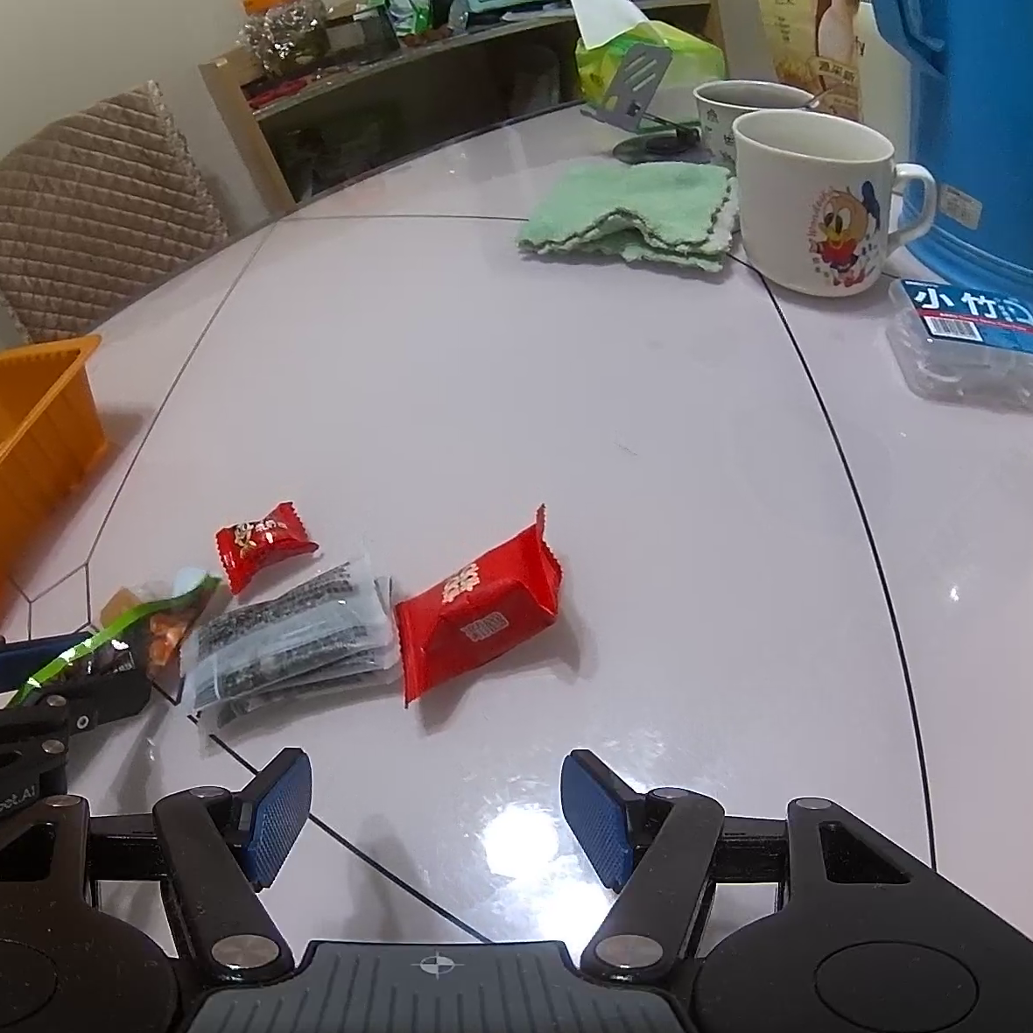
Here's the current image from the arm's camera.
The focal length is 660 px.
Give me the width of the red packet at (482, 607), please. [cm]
It measures about 3.1 centimeters.
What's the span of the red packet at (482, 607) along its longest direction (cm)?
Maybe 6.0 centimeters.
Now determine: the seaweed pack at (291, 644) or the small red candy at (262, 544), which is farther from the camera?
I'd go with the small red candy.
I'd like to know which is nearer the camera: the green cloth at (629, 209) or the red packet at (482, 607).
The red packet, I think.
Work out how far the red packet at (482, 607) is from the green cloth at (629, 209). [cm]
approx 25.6 centimeters
